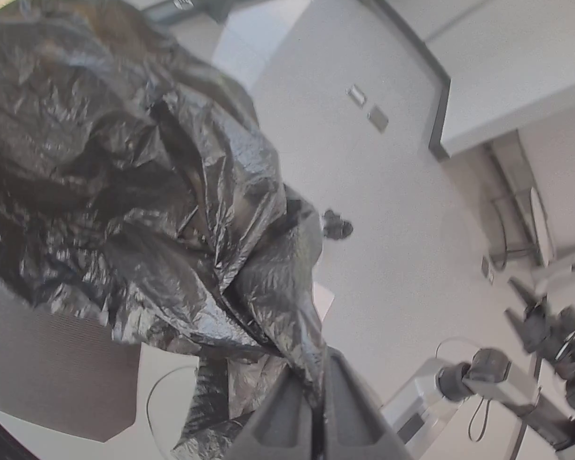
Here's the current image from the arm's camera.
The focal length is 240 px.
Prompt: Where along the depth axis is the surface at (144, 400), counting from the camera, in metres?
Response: 0.511 m

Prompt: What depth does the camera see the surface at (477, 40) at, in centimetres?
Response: 138.3 cm

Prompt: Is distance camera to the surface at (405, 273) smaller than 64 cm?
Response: no

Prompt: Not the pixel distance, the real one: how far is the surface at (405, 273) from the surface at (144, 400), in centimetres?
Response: 108.3 cm

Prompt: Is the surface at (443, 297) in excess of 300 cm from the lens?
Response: no

